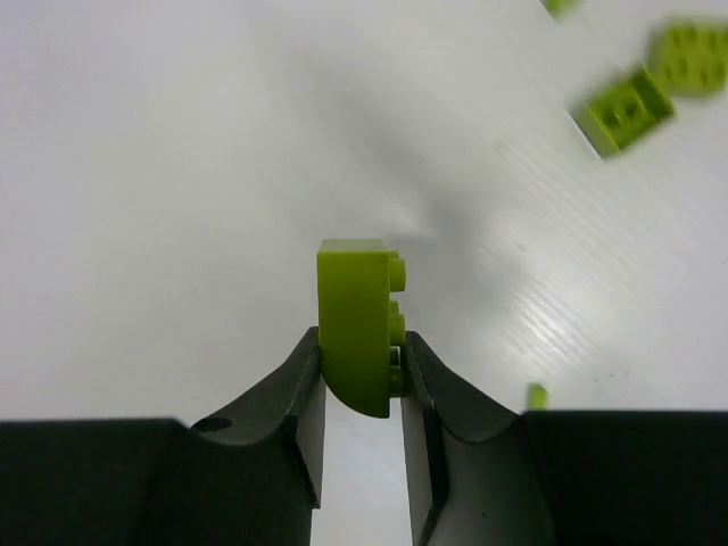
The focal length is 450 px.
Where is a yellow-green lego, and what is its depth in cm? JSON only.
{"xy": [362, 330], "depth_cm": 12.1}
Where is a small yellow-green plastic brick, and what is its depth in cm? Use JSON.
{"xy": [688, 59], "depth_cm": 21.1}
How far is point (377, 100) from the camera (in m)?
0.25
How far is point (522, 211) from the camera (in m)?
0.25
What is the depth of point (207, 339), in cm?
28.6
